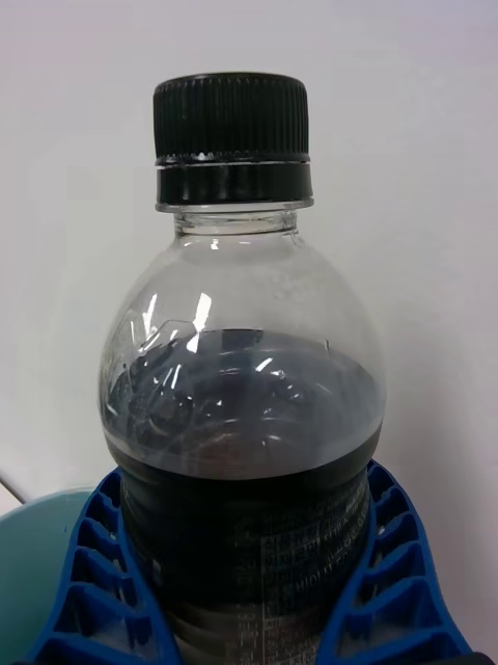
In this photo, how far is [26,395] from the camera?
0.460 metres

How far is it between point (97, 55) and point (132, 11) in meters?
0.035

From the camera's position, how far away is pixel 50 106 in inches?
10.83

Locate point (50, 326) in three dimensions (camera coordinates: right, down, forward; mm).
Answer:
(-183, -8, 382)

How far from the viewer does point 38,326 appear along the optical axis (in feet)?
1.294

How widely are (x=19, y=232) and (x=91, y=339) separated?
0.117 metres

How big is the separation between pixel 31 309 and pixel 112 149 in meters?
0.207

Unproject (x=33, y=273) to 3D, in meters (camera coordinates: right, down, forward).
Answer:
(-0.190, -0.056, 0.365)

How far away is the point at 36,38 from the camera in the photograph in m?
0.262

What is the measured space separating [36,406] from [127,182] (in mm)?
312

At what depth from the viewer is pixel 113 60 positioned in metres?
0.229

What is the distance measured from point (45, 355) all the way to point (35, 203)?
15.5cm

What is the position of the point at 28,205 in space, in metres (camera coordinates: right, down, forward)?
(-0.178, -0.107, 0.333)

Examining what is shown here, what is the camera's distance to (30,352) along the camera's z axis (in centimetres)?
42.2

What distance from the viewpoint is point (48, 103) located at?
27.6 centimetres

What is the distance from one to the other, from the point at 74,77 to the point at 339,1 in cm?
17.0

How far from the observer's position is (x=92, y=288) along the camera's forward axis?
0.314 m

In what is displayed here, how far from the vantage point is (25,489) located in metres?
0.555

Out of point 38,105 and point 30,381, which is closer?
point 38,105
